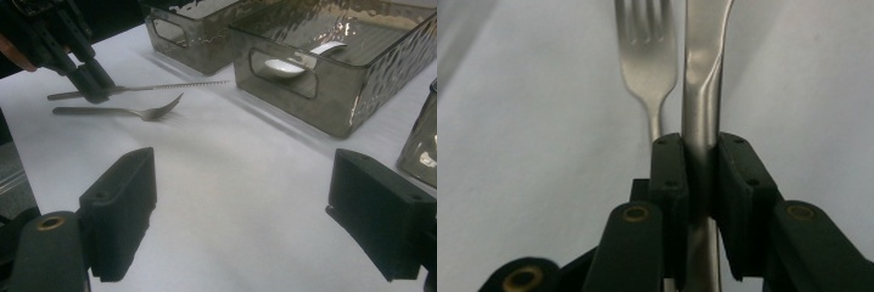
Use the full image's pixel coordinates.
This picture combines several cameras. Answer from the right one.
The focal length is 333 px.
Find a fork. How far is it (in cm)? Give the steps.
Position in the image: (648, 39)
Edges: (620, 48), (676, 44)
Size in the image = √((676 − 620)² + (48 − 44)²) = 56 px
True size ≈ 2.4 cm
Depth = focal length × true size / size in the image = 333 × 2.4 / 56 = 14.3 cm
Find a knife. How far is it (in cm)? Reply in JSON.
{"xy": [706, 69], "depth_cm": 8.9}
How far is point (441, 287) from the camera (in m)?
0.134
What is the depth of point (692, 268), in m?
0.085
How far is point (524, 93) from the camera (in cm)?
13.9
